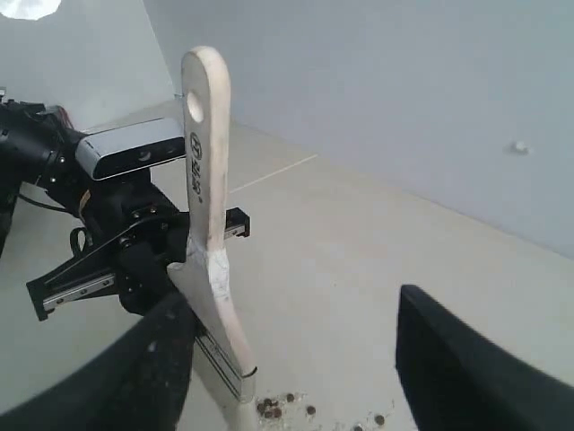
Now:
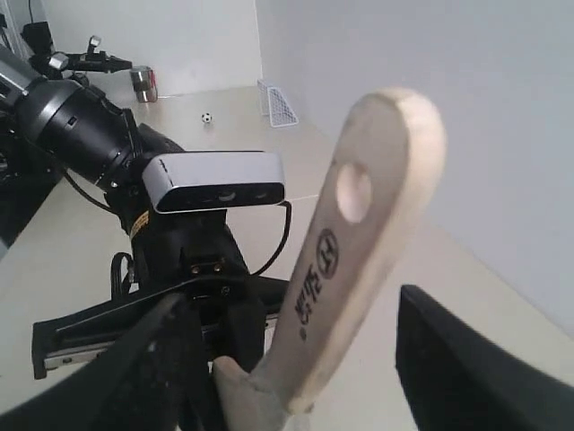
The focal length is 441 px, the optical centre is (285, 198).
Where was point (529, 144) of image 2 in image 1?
[420, 88]
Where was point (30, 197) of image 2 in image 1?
out of view
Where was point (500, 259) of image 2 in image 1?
[422, 187]
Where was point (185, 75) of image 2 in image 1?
[98, 106]
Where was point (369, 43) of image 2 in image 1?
[272, 37]
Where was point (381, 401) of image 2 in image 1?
[361, 310]
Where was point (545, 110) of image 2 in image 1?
[424, 59]
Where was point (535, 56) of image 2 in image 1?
[407, 19]
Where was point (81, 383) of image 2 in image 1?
on the gripper
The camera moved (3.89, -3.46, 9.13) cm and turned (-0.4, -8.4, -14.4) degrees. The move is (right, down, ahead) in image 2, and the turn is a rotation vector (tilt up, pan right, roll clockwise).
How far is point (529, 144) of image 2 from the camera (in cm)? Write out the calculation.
Same point in image 1: (420, 88)
Lens distortion: small
Without the rotation = (420, 88) rotated by (0.4, 8.4, 14.4) degrees = (520, 126)
Shift in y = 126 - 144 = -18 px
Pixels from centre = 126 - 198 = -72 px
Depth = (focal length * move down - pixels from centre * move ahead) / shift = (441 * (-3.46) - (-72) * 9.13) / (-18) = (-1525.86 - (-657.36)) / (-18) = -868.5 / (-18) = 48.2 cm
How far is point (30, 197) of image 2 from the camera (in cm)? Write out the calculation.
Same point in image 1: out of view, so can't triangulate
Depth by eye ≈ 112.1 cm
